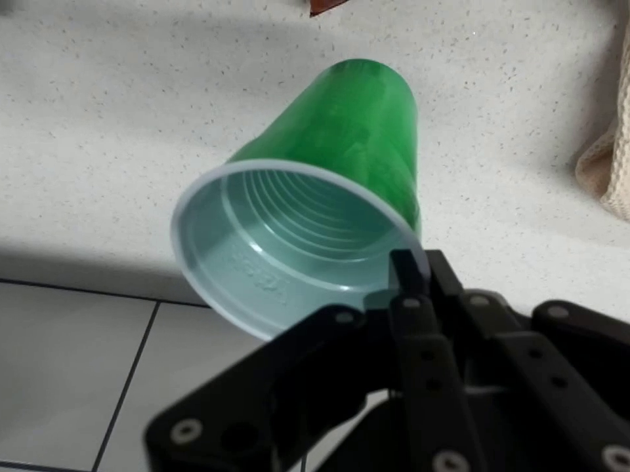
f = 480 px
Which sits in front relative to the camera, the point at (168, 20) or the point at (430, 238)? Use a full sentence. When the point at (168, 20) and the point at (430, 238) are compared by distance to the camera, the closer is the point at (168, 20).
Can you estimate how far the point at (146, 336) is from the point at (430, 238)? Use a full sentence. From the point at (430, 238) to the point at (146, 336) it is 36.4 cm.
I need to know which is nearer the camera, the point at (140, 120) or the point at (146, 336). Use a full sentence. Of the two, the point at (140, 120) and the point at (146, 336), the one nearest the camera is the point at (140, 120).
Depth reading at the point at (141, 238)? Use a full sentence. The distance between the camera and the point at (141, 238) comes out to 53.8 cm.
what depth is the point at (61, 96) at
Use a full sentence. From where the picture was taken, the point at (61, 96) is about 40.6 cm away.
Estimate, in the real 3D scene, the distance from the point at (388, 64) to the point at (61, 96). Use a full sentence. Taking depth into account, the point at (388, 64) and the point at (61, 96) are 27.1 cm apart.
